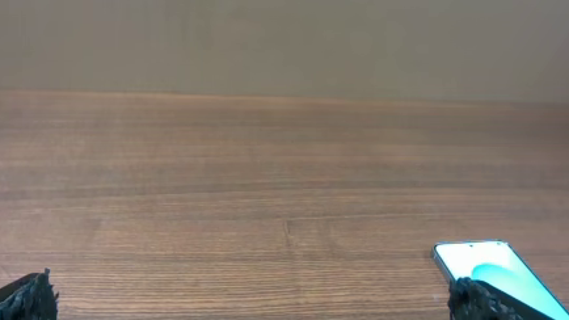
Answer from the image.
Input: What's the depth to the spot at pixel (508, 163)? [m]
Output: 0.528m.
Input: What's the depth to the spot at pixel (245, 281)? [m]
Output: 0.328m.
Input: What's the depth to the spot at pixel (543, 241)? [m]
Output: 0.403m.
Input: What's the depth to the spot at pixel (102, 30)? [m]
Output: 0.555m.
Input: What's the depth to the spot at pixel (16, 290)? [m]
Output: 0.080m.
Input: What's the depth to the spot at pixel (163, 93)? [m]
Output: 0.610m.
